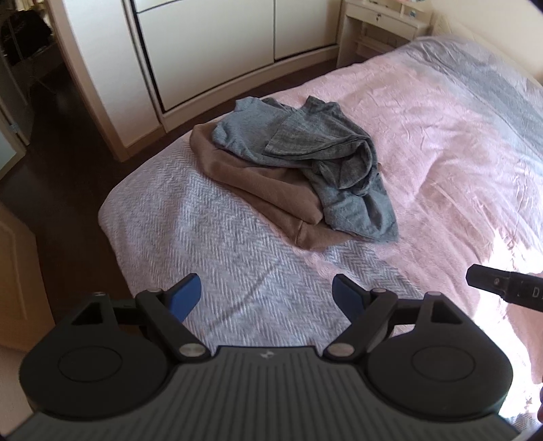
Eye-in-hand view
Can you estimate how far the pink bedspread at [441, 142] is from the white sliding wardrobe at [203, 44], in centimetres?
127.8 cm.
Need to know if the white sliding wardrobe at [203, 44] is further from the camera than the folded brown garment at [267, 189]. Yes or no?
Yes.
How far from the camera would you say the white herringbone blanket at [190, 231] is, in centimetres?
40.9 cm.
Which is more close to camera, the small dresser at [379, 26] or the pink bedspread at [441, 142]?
The pink bedspread.
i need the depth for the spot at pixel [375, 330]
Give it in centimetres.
6.8 cm.
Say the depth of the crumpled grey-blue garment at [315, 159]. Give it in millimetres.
431 mm.
